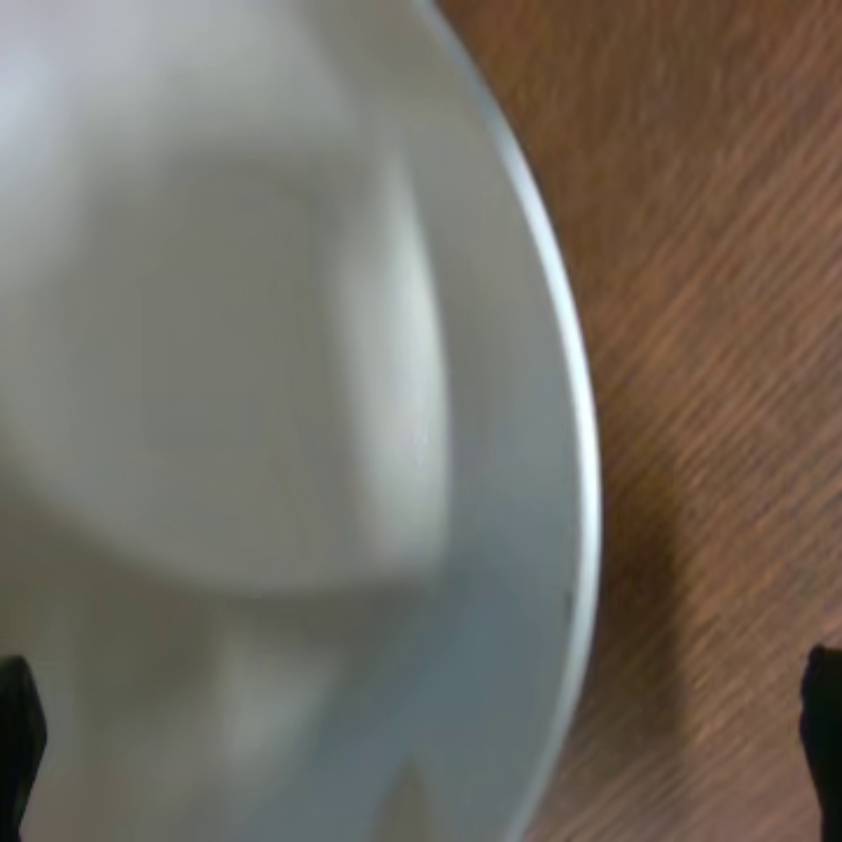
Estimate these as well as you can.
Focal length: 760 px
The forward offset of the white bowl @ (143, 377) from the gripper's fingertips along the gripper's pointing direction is 90 mm.
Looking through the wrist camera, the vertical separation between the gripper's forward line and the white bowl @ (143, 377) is 7 mm up.
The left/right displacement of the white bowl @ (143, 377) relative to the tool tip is 60 mm left.
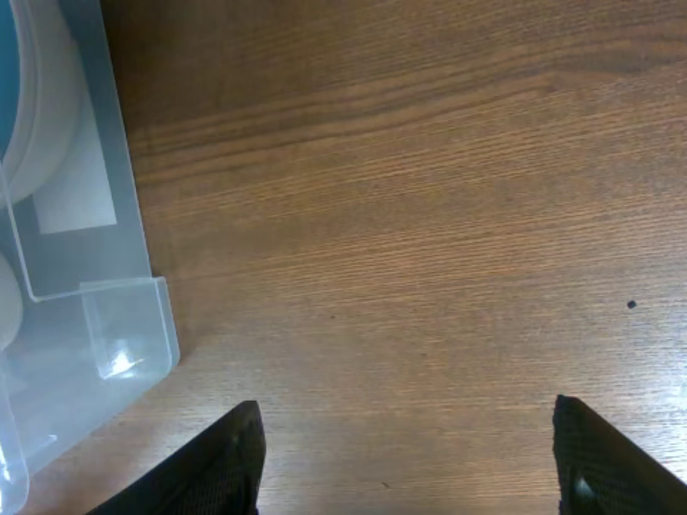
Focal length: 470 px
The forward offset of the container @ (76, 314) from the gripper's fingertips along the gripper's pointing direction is 192 mm.
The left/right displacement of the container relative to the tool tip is 218 mm left.
